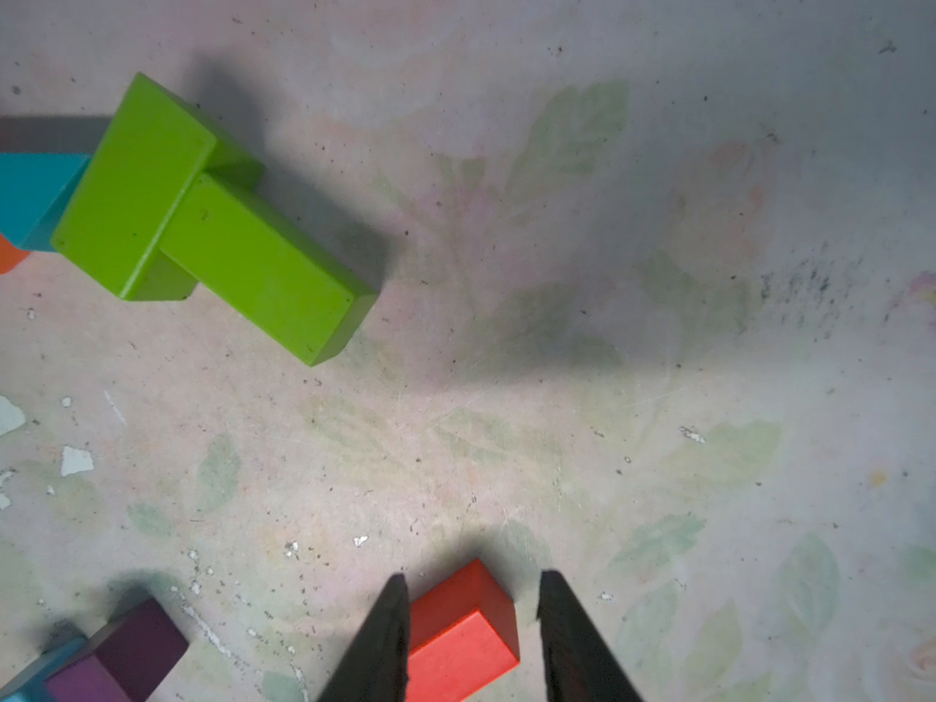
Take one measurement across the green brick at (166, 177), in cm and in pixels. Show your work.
True size: about 6.2 cm
Opposite edges: (103, 285), (203, 117)
Size in pixels = sqrt((203 - 103)^2 + (285 - 117)^2) = 196 px
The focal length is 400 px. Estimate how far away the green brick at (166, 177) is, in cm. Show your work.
Distance = focal length * true size / size in pixels = 400 * 6.2 / 196 = 12.7 cm
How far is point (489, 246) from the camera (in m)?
0.157
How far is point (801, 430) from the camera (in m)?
0.167
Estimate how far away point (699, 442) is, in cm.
16.8
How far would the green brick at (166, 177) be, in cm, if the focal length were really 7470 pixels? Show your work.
Distance = focal length * true size / size in pixels = 7470 * 6.2 / 196 = 236.3 cm
